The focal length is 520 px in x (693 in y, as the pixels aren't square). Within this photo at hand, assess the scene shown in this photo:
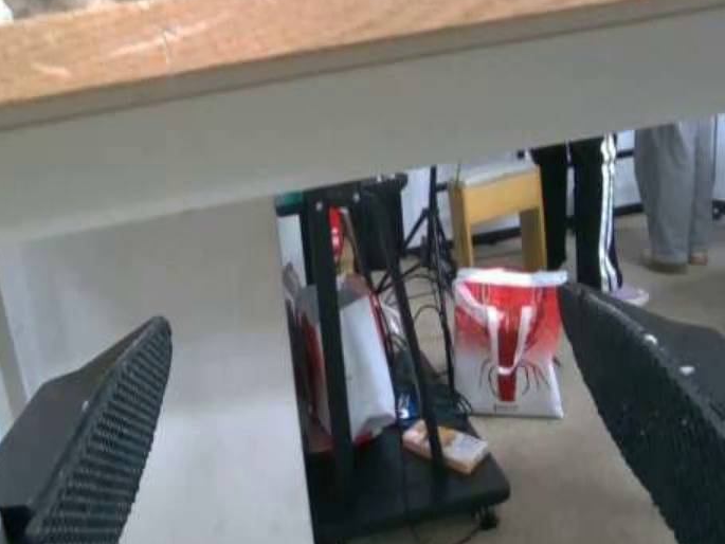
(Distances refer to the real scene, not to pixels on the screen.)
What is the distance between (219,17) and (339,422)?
92.8 cm

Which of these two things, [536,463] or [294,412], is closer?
[294,412]

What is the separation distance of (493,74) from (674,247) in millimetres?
2342

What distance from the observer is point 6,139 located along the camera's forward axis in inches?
9.46

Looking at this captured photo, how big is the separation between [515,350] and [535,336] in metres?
0.056

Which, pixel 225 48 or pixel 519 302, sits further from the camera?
pixel 519 302

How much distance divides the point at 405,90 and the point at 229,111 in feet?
0.303

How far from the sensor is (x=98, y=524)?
8.3 cm

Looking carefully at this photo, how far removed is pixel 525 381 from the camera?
4.650 ft

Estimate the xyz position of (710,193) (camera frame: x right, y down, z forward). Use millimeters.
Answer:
(1479, -251, 2316)

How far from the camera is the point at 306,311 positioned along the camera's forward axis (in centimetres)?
114.3

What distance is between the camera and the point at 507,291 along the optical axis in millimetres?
1412

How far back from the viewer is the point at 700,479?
0.086m

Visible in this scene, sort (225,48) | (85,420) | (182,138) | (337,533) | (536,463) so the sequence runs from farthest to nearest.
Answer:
(536,463)
(337,533)
(182,138)
(225,48)
(85,420)

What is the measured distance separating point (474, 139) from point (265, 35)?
144mm

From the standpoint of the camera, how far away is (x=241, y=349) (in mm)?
876

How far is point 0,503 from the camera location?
0.067m

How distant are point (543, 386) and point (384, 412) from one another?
0.487m

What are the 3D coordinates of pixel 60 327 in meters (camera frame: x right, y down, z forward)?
(-0.499, 0.070, 0.815)

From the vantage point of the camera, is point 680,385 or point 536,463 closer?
point 680,385

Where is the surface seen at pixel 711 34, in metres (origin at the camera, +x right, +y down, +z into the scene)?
(0.194, -0.099, 0.304)

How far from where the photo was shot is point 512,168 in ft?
7.201

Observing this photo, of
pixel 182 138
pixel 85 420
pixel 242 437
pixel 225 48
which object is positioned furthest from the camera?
pixel 242 437
